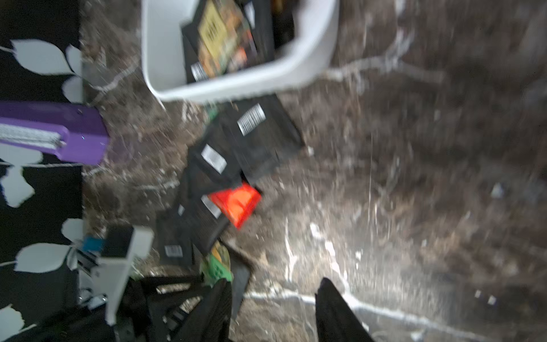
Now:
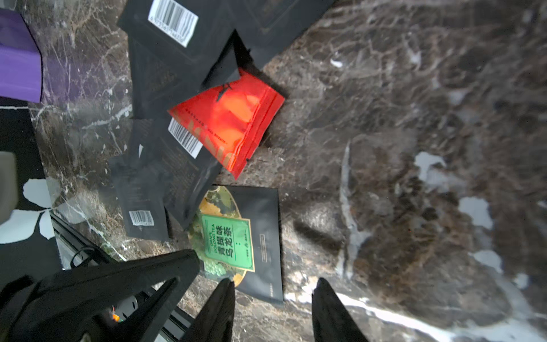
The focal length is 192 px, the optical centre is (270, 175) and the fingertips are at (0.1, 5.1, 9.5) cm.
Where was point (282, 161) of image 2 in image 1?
[260, 221]
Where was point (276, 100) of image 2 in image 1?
[258, 196]
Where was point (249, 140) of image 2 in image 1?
[245, 212]
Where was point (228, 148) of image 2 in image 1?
[235, 215]
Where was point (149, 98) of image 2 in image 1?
[197, 188]
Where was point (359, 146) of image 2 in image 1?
[291, 218]
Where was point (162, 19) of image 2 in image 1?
[210, 159]
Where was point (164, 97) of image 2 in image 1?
[206, 189]
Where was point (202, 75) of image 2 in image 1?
[226, 184]
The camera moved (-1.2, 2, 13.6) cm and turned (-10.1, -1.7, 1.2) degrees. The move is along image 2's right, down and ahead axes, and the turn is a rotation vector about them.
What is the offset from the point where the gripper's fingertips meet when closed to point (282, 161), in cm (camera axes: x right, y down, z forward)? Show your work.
Same point in image 1: (260, 221)
Lens distortion: small, but non-square pixels can throw off triangulation
Estimated depth ≈ 11.6 cm
Right of the camera = (x − centre x) × depth / focal length = (282 − 270) × 11.6 / 192 = 0.7 cm
Down from the camera = (y − centre y) × depth / focal length = (161 − 175) × 11.6 / 192 = -0.8 cm
Offset = (right, down, depth) − fingertips = (0.7, -0.8, 11.6) − (0.1, 5.1, 9.5) = (0.6, -5.9, 2.1) cm
Is that point where the fingertips would close? no
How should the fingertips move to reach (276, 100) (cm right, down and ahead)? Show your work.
Same point in image 1: (258, 196)
Lens distortion: small, but non-square pixels can throw off triangulation
Estimated depth ≈ 10.4 cm
Right of the camera ≈ 0.3 cm
Down from the camera ≈ -3.8 cm
Offset = (right, down, depth) − fingertips = (0.3, -3.8, 10.4) − (0.1, 5.1, 9.5) = (0.2, -8.9, 0.9) cm
Is that point where the fingertips would close? no
